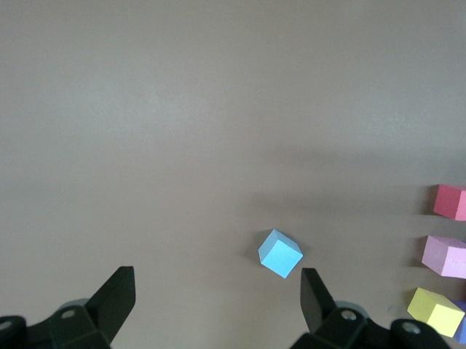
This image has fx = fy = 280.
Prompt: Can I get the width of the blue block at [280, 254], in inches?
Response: 3.1 in

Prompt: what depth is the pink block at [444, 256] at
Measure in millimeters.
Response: 552 mm

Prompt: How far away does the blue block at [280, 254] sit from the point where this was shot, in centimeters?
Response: 54.5 cm

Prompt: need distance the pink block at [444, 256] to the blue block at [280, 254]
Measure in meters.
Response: 0.325 m

